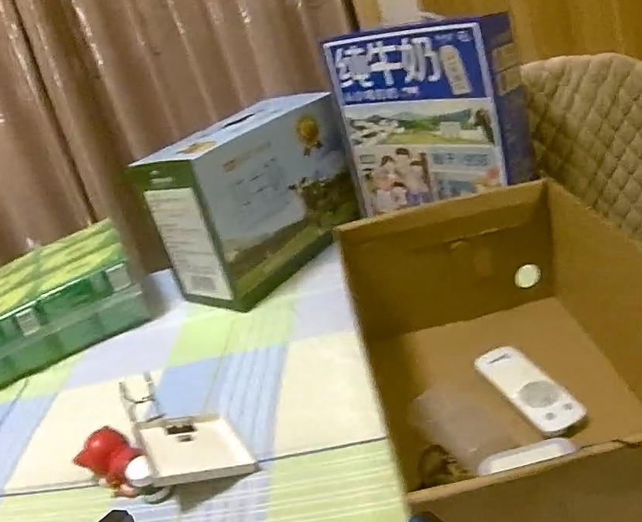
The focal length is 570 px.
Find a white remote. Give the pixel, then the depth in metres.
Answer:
(531,388), 0.431 metres

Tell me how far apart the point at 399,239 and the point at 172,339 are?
12.42 inches

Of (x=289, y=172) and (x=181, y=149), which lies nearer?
(x=181, y=149)

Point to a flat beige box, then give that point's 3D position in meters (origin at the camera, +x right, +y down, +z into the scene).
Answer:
[196,446], at (-0.106, 0.157, 0.465)

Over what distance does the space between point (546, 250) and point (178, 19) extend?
1.260 m

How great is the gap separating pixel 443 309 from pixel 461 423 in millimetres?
175

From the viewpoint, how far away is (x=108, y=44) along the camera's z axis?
4.829ft

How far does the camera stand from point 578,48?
2.455 feet

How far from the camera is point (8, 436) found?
57.4 centimetres

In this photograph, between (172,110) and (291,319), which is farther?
(172,110)

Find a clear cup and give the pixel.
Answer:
(457, 423)

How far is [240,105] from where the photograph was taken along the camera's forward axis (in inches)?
62.46

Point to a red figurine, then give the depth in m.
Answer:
(107, 454), 0.458 m

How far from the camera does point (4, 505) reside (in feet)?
1.536

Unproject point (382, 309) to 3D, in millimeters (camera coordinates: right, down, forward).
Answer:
(60, 46, 556)

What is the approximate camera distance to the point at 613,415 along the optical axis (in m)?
0.401

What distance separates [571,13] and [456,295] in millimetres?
496

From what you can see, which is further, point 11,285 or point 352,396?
point 11,285

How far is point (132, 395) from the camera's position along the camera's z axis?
590mm

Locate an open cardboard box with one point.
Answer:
[564,504]

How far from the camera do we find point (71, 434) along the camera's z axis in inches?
21.64

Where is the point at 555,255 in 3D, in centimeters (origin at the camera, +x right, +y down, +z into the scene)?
(23.0, -1.3, 53.9)
